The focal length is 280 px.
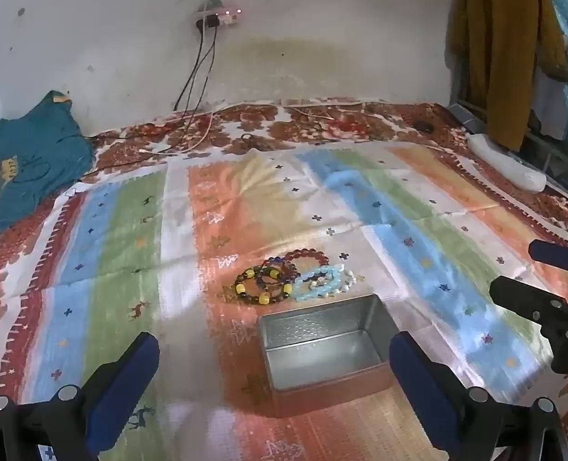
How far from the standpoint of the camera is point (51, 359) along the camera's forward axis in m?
0.26

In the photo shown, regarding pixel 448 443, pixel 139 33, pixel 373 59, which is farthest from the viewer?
pixel 373 59

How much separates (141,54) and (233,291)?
984 millimetres

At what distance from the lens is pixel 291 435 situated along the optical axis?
0.745ft

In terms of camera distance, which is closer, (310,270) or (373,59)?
(310,270)

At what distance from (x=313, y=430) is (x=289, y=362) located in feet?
0.29

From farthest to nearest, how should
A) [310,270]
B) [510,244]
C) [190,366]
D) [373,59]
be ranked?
1. [373,59]
2. [510,244]
3. [310,270]
4. [190,366]

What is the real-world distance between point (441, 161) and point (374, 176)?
367 mm

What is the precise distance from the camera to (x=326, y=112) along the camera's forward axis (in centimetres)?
104.7

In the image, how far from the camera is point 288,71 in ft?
3.35

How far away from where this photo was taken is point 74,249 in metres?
0.45

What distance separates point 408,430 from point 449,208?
55.5cm

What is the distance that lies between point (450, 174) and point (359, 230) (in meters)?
0.53

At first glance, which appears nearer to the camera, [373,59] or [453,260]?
[453,260]

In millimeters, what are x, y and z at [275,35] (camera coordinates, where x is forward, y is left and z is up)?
(915, 27, 768)

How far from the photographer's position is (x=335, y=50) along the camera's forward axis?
3.275 feet

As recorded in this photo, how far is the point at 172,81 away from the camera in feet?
3.01

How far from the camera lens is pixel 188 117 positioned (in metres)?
0.99

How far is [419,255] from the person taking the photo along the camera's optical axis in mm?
468

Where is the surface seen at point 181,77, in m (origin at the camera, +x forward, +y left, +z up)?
(0.921, 0.382, 0.601)

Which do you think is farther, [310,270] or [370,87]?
[370,87]

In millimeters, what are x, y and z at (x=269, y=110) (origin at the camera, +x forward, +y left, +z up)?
(1019, 54, 466)

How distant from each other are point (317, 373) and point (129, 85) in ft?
3.70
